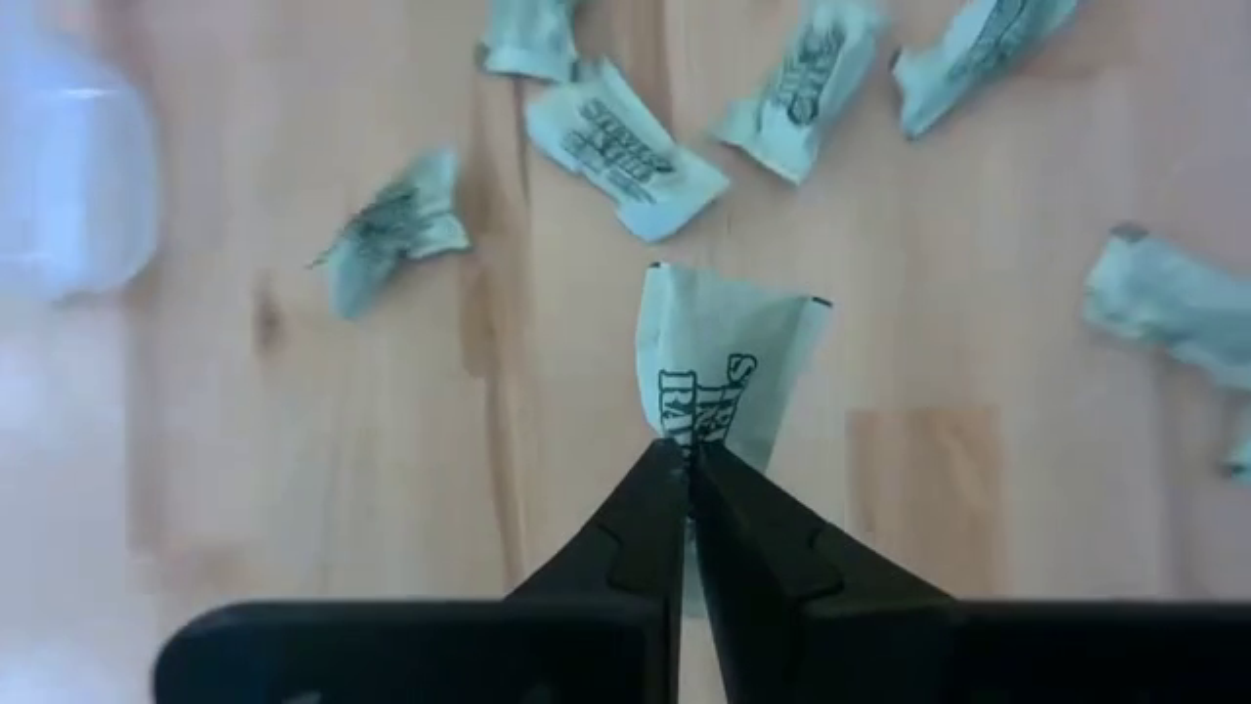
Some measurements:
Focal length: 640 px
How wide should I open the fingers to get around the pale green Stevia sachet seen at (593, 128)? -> Approximately 2.6 cm
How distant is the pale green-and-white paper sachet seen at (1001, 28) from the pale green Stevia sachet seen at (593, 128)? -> Approximately 11.2 cm
